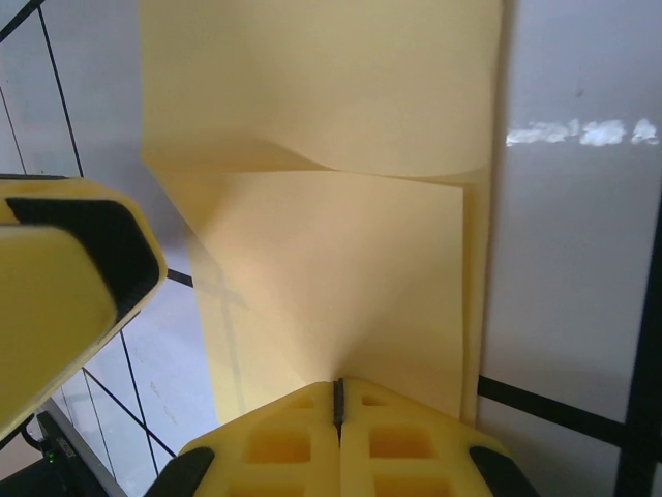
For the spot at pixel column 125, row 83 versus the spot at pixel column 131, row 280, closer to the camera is the spot at pixel column 131, row 280.
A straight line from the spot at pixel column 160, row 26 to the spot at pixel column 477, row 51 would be 0.09 m long.
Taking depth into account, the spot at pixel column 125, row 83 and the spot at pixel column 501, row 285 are 0.13 m apart.
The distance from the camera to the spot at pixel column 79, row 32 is 0.14 m.
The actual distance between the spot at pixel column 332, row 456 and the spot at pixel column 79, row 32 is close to 0.16 m.
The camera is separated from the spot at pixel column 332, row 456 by 0.06 m.
